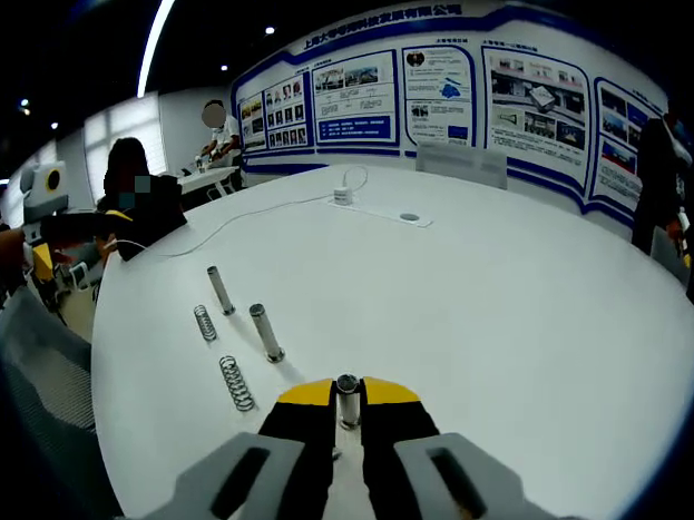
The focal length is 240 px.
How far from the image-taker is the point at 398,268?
30.0cm

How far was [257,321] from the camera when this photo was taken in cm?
16.0

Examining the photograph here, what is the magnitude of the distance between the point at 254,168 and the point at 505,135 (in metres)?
4.078

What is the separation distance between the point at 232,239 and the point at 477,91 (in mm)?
2109

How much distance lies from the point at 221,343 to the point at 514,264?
40.2cm

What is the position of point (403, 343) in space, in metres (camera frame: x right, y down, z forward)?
(0.051, 0.074, 0.196)

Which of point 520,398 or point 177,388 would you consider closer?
point 520,398

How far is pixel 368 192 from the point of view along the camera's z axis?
0.640 metres

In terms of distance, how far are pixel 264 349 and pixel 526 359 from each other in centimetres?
24.7

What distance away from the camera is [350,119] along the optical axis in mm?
2290

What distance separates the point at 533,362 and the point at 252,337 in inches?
10.75

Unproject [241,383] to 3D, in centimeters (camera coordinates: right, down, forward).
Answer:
(-8.7, 10.1, 15.9)

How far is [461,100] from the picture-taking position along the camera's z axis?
4.870ft

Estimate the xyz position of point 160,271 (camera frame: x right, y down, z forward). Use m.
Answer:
(-0.342, 0.017, 0.331)

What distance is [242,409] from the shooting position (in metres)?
0.140

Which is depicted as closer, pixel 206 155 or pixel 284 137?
pixel 206 155

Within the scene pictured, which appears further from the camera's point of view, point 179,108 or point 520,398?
point 179,108

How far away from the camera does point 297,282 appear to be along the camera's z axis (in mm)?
286

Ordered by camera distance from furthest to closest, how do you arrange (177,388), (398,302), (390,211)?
(390,211), (398,302), (177,388)

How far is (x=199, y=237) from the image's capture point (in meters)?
0.446

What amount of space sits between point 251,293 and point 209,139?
15.783ft

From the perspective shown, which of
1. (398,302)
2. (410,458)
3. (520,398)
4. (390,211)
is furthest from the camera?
(390,211)

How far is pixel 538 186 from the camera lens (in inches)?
54.57
